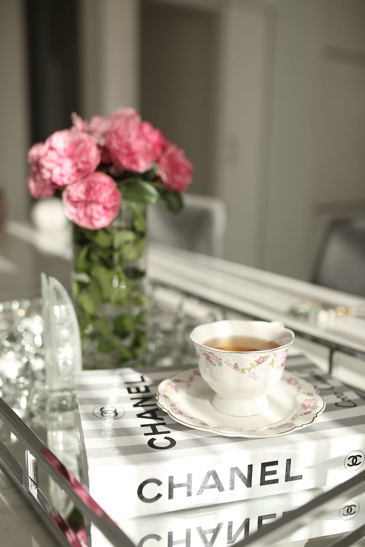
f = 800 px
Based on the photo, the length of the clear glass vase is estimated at 0.203 metres.
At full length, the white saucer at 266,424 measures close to 0.153 metres.
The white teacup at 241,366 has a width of 0.087 metres.
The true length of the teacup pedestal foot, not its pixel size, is 0.052 metres.
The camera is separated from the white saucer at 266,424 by 0.716 metres.
